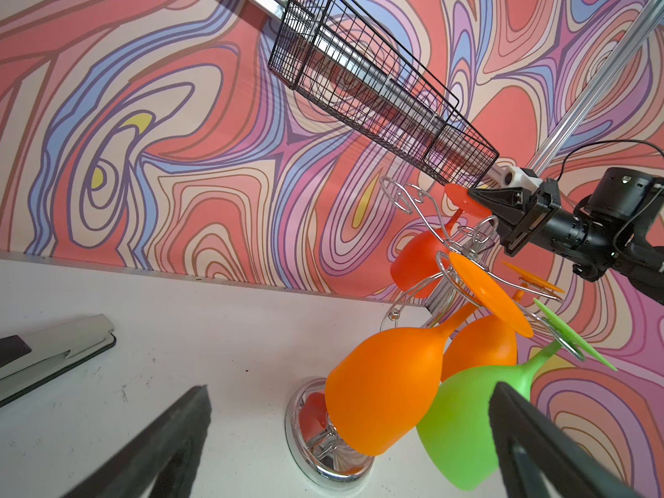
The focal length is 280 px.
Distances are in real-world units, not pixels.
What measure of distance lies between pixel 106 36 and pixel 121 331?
1.194 feet

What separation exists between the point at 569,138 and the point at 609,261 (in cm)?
56.5

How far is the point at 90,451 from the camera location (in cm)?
29.7

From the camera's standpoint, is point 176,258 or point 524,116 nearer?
point 176,258

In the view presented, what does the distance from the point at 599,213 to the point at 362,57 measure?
15.99 inches

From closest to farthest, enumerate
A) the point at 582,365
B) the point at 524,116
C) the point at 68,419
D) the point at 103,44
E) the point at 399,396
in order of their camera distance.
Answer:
the point at 399,396, the point at 68,419, the point at 103,44, the point at 582,365, the point at 524,116

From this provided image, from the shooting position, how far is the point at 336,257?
0.72 metres

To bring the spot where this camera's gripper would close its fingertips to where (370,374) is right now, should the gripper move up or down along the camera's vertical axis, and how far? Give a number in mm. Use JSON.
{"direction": "down", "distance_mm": 48}

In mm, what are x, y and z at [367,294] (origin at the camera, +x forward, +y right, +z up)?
(837, 108, -127)

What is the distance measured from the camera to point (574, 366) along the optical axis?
65.1 centimetres

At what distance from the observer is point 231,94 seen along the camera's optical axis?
446mm

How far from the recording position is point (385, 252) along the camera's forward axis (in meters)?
0.78

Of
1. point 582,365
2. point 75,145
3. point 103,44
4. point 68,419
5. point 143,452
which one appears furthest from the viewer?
point 582,365

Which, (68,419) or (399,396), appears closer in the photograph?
(399,396)

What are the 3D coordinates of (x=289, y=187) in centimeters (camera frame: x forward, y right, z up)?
(56.8, -8.4, 11.8)

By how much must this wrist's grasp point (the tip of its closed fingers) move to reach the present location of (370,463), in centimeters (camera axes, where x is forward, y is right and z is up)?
(31.4, 5.4, -24.3)

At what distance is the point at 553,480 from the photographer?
66 mm

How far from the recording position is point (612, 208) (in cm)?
34.7

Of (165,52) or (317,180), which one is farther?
(317,180)

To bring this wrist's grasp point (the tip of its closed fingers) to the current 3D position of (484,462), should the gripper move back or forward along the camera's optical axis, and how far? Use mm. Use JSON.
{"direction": "forward", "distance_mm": 135}

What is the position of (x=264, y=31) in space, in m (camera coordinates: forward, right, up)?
(0.418, -0.100, 0.307)

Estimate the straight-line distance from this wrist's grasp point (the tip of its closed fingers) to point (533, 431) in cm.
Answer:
5.7

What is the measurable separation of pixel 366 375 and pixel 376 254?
1.800 feet

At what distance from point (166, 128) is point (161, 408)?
37.0 centimetres

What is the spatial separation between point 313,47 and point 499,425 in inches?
18.83

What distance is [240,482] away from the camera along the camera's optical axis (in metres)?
0.33

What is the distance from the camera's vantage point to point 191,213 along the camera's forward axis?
20.42 inches
